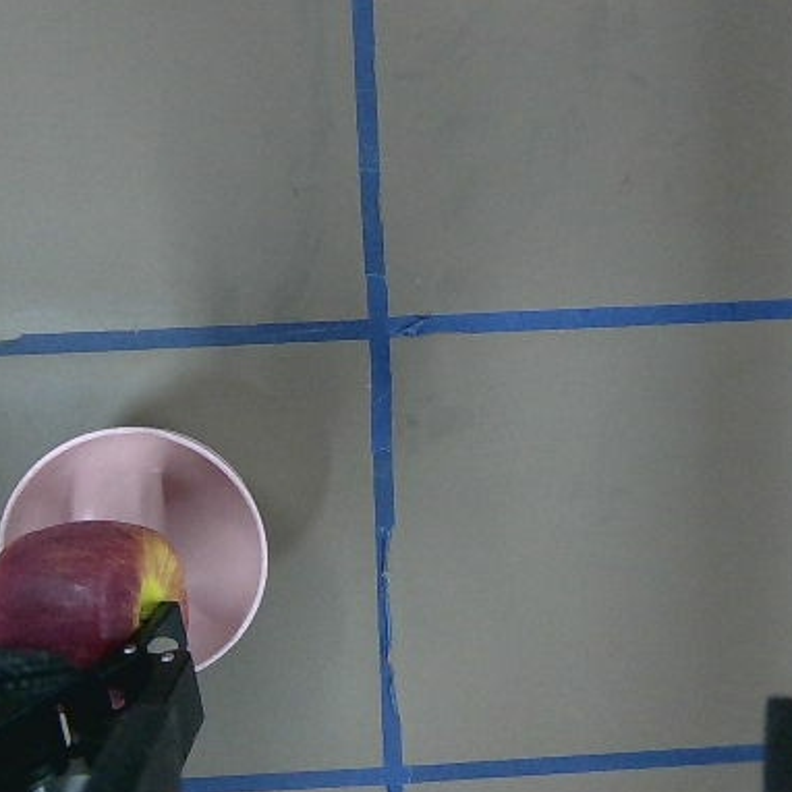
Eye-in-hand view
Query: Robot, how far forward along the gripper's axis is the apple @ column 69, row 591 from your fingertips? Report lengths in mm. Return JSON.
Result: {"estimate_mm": 169}
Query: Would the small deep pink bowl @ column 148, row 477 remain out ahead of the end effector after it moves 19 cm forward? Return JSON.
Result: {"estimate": true}
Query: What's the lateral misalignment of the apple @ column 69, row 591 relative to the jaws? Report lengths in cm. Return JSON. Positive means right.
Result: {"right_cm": -12.6}
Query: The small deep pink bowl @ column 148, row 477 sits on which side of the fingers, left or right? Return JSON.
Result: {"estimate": "left"}
